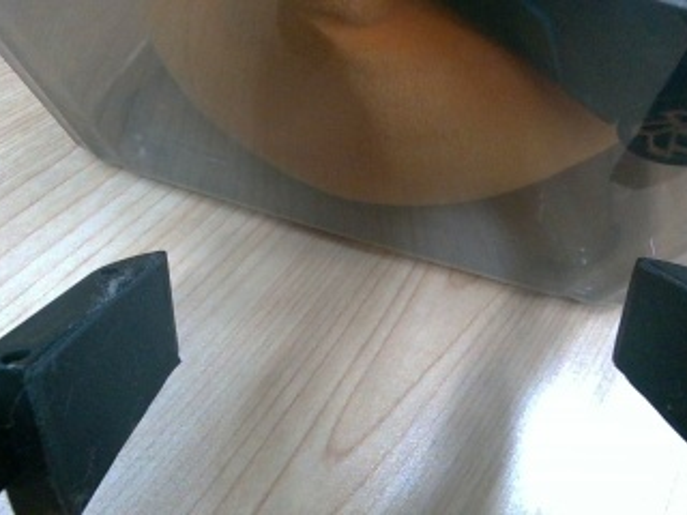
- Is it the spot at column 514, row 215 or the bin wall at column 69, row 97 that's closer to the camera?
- The spot at column 514, row 215.
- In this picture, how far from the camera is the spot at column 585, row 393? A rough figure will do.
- Roughly 0.13 m.
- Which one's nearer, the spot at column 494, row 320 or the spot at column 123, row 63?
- The spot at column 123, row 63.
